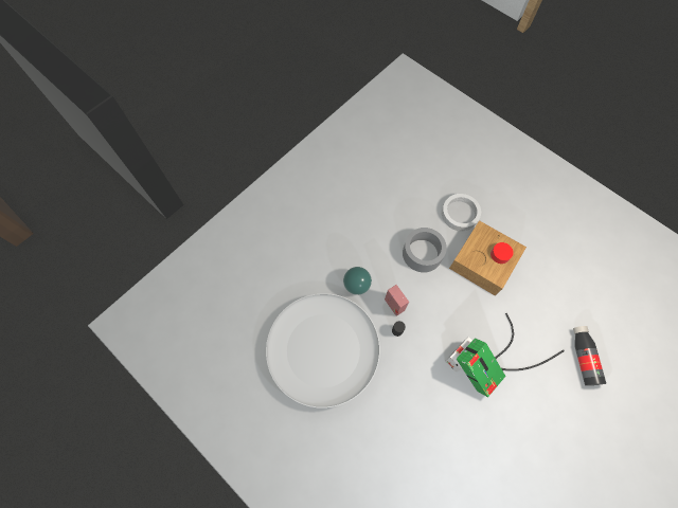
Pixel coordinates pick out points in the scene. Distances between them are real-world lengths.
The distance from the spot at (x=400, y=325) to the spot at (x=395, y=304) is 4.9 cm.
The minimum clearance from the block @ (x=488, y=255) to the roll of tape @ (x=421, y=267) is 2.4 cm.
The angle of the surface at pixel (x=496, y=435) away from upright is 90 degrees.
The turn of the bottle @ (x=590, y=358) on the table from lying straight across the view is 87 degrees.
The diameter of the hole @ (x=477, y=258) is 4.1 cm.
